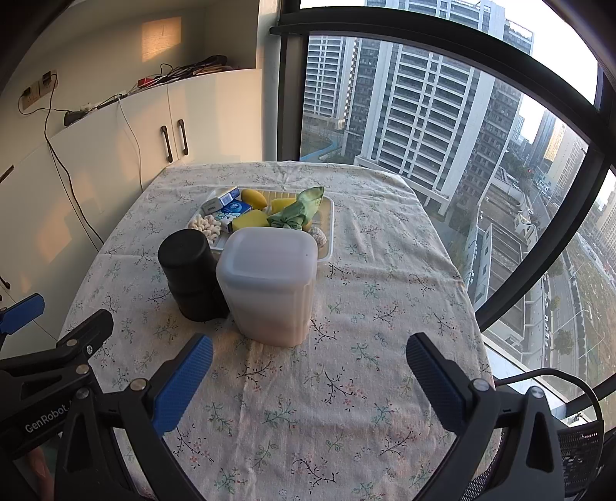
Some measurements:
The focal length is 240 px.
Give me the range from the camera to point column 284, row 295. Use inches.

9.2in

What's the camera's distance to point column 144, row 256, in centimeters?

38.9cm

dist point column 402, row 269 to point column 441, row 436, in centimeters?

29.9cm

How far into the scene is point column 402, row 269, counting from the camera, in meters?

0.416m

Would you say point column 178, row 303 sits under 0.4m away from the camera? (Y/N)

Y

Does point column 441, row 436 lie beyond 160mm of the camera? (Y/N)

Y

